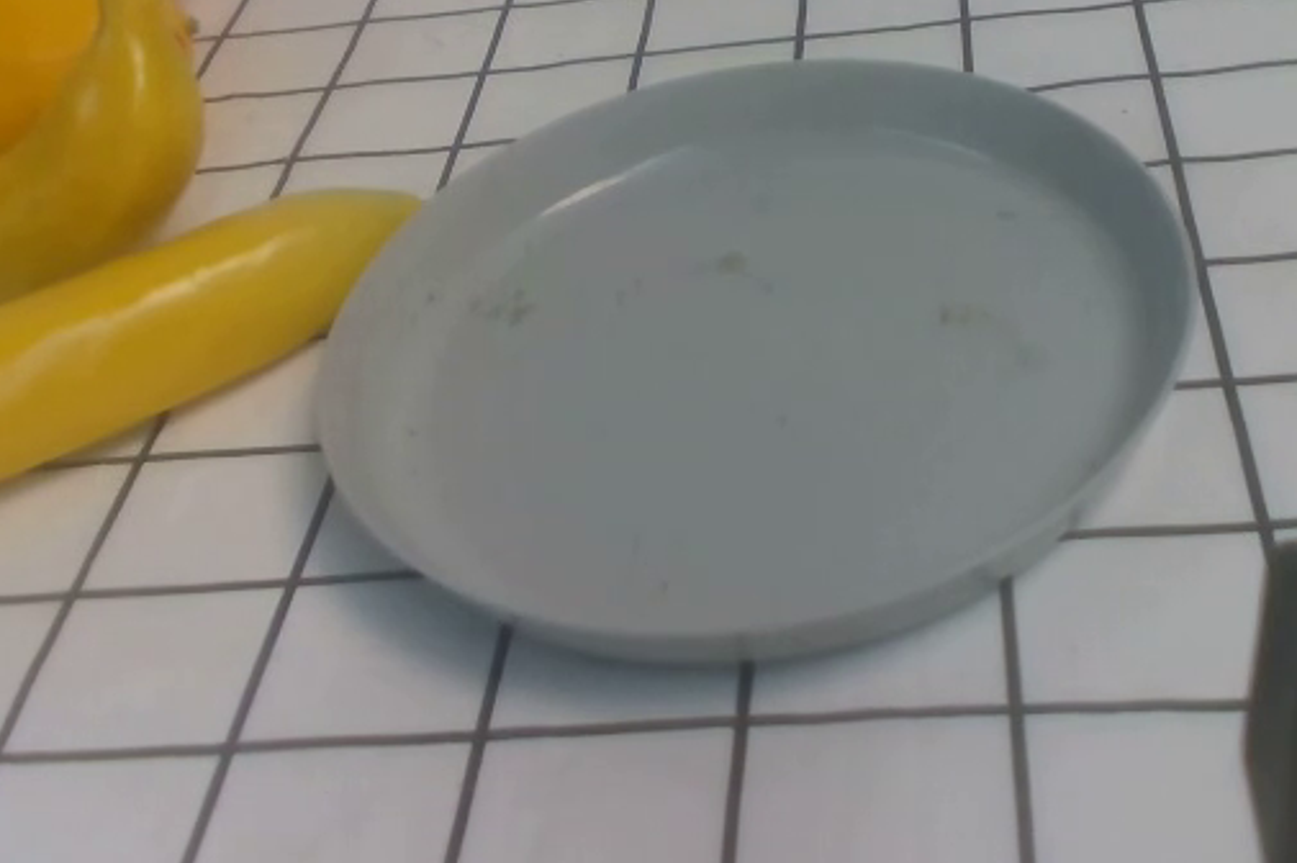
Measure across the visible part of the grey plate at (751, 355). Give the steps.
Actual size ≈ 18.9 cm
Opposite edges: (316, 396), (1187, 329)
Size in pixels = √((1187 - 316)² + (396 - 329)²) = 874 px
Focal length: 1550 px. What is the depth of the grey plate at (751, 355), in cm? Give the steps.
Depth = focal length · actual size / size in pixels = 1550 · 18.9 / 874 = 33.5 cm
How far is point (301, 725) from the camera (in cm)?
29.9
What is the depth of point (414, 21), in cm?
52.3
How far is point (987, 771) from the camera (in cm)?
26.7
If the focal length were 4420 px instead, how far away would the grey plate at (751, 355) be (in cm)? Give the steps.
Depth = focal length · actual size / size in pixels = 4420 · 18.9 / 874 = 95.6 cm
